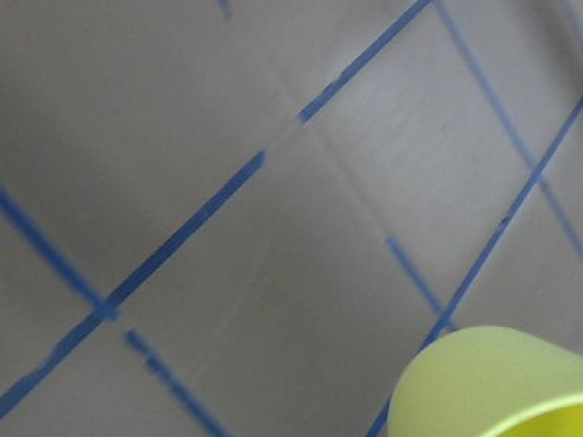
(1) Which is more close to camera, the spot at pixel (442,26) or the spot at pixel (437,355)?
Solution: the spot at pixel (437,355)
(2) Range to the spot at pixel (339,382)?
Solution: about 0.579 m
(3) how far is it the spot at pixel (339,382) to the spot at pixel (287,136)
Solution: about 0.216 m
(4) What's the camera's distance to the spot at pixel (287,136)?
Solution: about 0.604 m
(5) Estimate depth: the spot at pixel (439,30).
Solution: about 0.758 m
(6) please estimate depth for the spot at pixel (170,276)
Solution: about 0.512 m
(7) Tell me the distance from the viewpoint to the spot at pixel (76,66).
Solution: about 0.508 m
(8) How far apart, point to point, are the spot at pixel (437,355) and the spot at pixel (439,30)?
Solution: about 0.629 m
